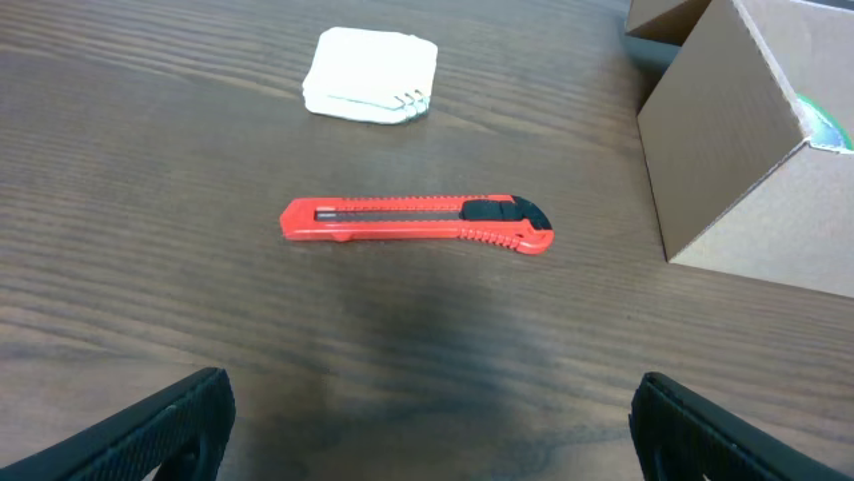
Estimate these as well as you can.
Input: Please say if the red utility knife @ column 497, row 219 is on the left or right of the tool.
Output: Right.
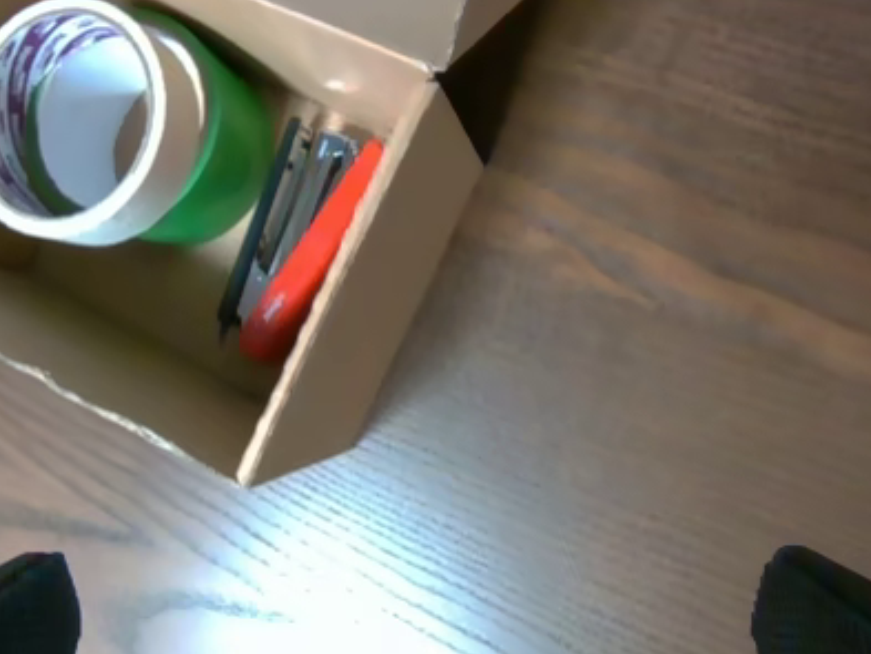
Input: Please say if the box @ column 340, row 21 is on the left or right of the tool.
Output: Left.
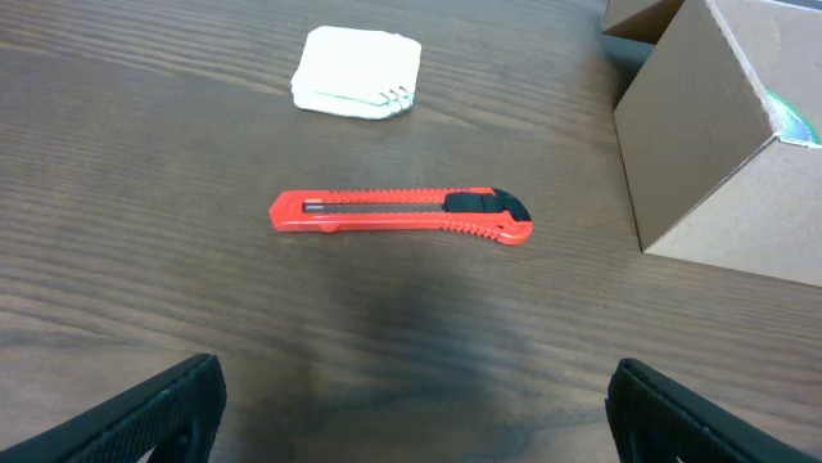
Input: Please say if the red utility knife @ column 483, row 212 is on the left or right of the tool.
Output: Right.
